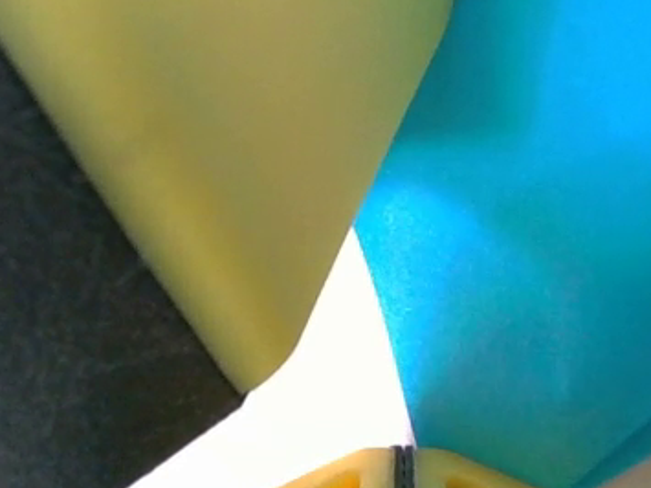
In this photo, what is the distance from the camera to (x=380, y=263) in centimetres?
8.4

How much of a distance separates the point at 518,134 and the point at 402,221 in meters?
0.02

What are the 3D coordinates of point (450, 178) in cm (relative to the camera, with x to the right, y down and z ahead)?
(1.2, -0.6, 7.0)

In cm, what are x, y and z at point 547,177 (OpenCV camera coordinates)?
(1.9, -0.6, 6.0)

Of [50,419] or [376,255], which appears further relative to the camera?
[376,255]

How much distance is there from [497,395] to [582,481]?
12 millimetres

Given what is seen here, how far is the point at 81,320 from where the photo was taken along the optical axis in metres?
0.04

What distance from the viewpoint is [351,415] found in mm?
107

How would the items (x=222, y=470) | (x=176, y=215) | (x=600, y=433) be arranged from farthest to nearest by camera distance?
(x=222, y=470), (x=600, y=433), (x=176, y=215)

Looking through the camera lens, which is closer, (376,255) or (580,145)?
(580,145)

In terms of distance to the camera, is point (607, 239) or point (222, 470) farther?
point (222, 470)

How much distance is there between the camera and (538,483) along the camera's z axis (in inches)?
3.03

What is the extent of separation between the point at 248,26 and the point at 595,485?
0.06m

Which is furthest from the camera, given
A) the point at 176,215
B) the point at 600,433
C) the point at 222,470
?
the point at 222,470

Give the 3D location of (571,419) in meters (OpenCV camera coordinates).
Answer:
(0.024, 0.017, 0.069)

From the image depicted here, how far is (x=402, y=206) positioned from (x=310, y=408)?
2.00 inches

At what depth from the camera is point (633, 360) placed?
61mm

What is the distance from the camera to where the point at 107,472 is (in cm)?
5.5

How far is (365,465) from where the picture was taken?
0.09 m

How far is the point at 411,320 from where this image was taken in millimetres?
84

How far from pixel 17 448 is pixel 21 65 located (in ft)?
0.09

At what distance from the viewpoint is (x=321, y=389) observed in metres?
0.11
